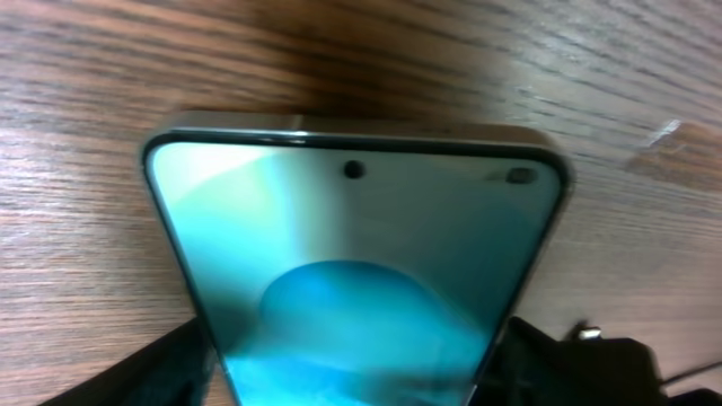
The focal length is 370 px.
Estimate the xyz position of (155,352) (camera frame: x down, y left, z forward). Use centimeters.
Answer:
(2.9, 4.0, 7.0)

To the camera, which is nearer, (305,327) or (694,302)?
(305,327)

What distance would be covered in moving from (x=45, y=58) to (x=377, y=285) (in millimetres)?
65

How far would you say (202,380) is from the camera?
0.286 feet

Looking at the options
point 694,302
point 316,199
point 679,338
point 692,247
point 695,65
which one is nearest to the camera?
point 316,199

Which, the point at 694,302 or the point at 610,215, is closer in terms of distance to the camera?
the point at 610,215

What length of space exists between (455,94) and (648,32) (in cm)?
4.4

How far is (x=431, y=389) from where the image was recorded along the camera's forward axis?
0.097 meters

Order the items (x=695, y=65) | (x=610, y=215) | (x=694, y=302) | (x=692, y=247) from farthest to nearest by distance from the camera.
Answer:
(x=694, y=302)
(x=692, y=247)
(x=610, y=215)
(x=695, y=65)

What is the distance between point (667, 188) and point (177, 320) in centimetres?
14.9

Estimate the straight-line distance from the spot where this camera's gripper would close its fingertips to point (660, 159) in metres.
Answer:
0.099

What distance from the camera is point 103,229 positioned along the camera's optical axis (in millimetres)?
71

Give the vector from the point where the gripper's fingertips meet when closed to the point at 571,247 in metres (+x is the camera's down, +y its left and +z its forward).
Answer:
(-0.019, -0.070, 0.025)

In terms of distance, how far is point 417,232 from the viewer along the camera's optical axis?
67 mm

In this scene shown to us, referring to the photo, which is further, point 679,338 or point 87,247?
point 679,338

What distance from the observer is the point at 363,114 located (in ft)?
0.232

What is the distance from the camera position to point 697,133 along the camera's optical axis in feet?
0.333

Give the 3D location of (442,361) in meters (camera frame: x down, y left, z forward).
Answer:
(0.039, -0.020, 0.090)

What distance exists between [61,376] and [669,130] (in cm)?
17.2

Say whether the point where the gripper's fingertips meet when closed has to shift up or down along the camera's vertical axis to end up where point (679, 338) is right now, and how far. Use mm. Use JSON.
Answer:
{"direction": "down", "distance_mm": 47}

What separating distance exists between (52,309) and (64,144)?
43 mm

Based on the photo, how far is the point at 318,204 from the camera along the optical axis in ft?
0.207

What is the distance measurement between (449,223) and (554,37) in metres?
0.043

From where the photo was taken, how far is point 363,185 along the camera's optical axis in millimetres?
61

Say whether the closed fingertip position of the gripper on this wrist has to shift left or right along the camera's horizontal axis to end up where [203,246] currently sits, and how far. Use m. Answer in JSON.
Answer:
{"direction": "left", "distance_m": 0.028}

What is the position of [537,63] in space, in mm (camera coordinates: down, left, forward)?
(-29, -36, 74)

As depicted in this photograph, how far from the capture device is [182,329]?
0.080 metres
